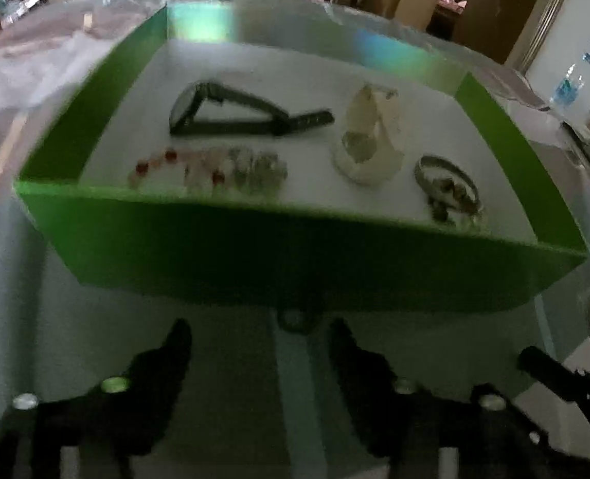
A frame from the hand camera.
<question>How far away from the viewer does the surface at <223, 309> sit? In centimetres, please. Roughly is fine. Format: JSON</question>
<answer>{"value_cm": 14}</answer>
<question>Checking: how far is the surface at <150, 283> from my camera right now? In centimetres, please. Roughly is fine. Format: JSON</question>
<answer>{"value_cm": 12}</answer>
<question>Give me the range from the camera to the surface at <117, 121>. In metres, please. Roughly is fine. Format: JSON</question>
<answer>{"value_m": 0.15}</answer>
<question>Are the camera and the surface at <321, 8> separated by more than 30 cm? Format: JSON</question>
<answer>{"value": true}</answer>
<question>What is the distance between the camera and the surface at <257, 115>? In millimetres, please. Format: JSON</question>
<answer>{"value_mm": 216}</answer>
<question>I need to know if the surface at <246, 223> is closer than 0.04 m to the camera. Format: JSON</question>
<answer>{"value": false}</answer>
